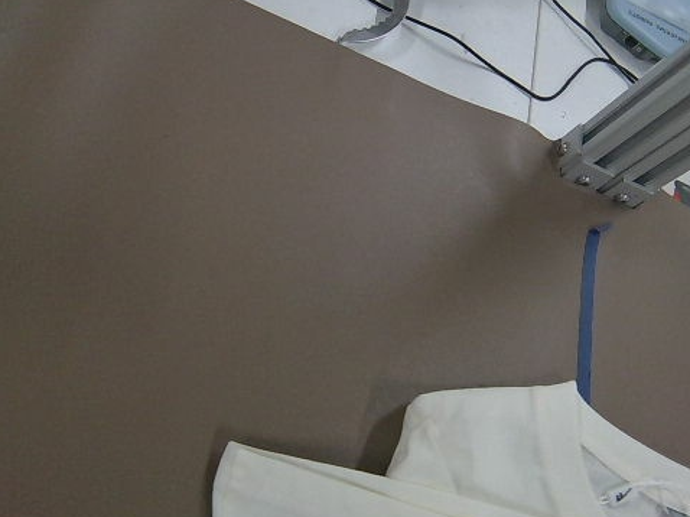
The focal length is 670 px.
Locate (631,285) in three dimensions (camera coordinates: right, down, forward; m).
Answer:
(0.192, 0.018, 0.451)

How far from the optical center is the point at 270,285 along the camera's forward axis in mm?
355

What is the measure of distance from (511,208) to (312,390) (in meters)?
0.187

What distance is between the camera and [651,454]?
0.404 metres

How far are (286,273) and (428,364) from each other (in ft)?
0.304

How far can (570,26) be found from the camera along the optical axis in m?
0.716

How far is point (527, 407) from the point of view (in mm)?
384

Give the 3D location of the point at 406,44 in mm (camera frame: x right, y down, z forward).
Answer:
(56, -197, 612)

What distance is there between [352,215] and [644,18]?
0.522 meters

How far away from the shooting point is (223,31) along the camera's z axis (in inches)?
15.99

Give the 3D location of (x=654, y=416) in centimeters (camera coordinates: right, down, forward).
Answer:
(19.1, 9.7, 41.6)

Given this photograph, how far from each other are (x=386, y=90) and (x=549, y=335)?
18.6cm

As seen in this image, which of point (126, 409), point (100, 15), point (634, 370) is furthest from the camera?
point (634, 370)

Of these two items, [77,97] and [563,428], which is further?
[563,428]

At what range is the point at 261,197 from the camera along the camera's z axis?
0.373m

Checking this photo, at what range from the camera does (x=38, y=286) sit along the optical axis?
0.311 m

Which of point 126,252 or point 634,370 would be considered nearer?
point 126,252

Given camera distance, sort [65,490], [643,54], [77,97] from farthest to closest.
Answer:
[643,54], [77,97], [65,490]

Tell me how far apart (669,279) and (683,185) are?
0.238 m

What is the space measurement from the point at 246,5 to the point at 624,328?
31.8 centimetres

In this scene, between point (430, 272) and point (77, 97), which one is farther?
point (430, 272)

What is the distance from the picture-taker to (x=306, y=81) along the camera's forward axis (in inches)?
16.36

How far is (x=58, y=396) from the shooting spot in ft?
0.973
